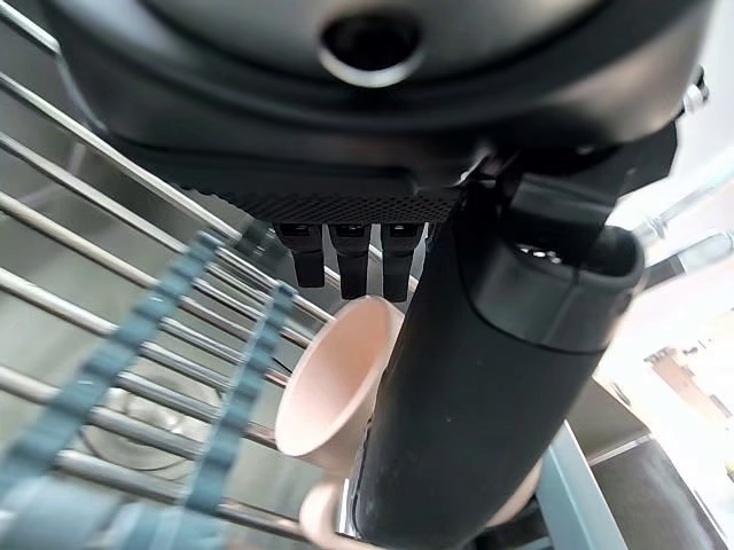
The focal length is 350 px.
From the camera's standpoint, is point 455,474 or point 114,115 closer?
point 114,115

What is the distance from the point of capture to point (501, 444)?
0.205 feet

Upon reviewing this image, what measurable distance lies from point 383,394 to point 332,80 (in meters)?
0.061

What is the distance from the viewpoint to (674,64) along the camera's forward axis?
38mm

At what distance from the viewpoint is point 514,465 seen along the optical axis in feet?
0.215

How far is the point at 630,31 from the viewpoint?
0.036m

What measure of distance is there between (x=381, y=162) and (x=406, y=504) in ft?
0.230

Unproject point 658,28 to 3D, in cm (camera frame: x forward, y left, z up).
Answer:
(3.5, -2.9, 2.7)

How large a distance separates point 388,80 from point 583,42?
0.021 metres

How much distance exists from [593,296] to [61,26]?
7.3cm

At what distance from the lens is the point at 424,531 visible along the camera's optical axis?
0.078 metres

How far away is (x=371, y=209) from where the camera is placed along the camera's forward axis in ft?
0.295

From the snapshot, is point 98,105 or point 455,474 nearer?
point 98,105

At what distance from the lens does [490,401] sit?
58 mm

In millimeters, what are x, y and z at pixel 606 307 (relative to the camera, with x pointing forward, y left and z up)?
(49, -32, -3)

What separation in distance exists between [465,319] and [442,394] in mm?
15

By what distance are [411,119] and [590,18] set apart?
21 mm

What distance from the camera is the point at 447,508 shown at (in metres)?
0.073

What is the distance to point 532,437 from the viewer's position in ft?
0.202

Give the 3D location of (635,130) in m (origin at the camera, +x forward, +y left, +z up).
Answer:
(0.045, -0.033, 0.021)
